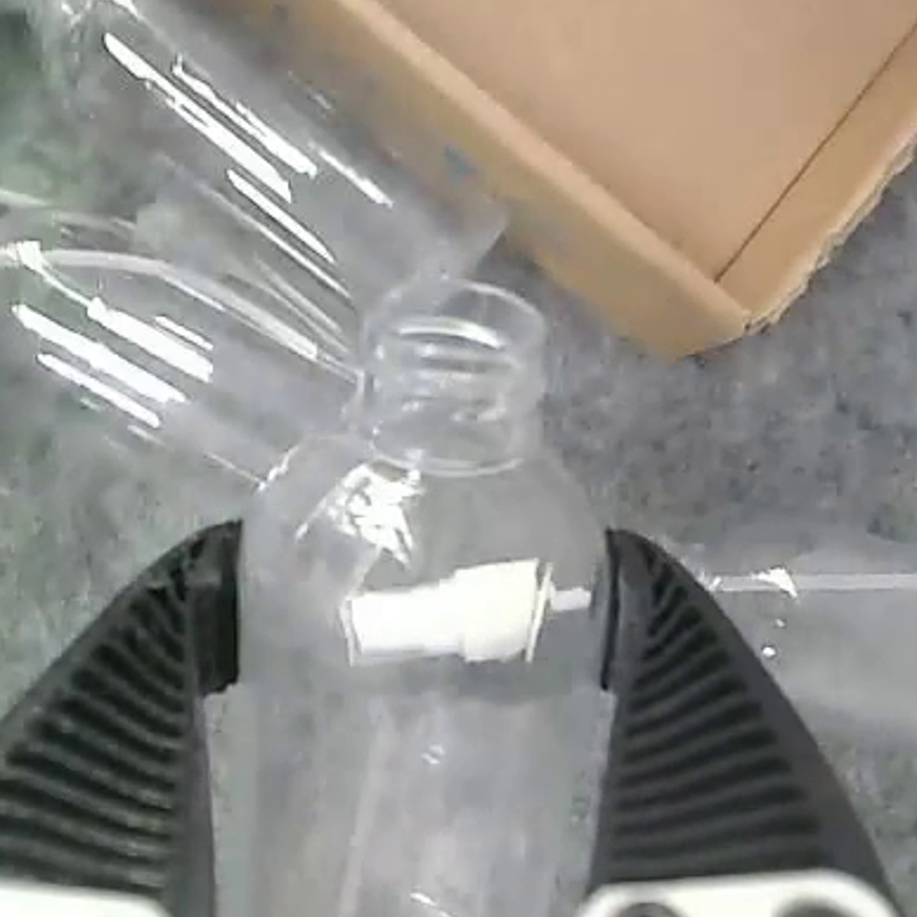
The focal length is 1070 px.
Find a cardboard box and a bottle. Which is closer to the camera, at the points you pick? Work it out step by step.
Cardboard box: at (688, 36), depth ≈ 24.8 cm
Bottle: at (426, 594), depth ≈ 12.3 cm
Compare the depths: 12.3 < 24.8
Closer to the camera: bottle
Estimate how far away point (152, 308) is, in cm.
23.6
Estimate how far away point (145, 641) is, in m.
0.11
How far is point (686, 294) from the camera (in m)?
0.19
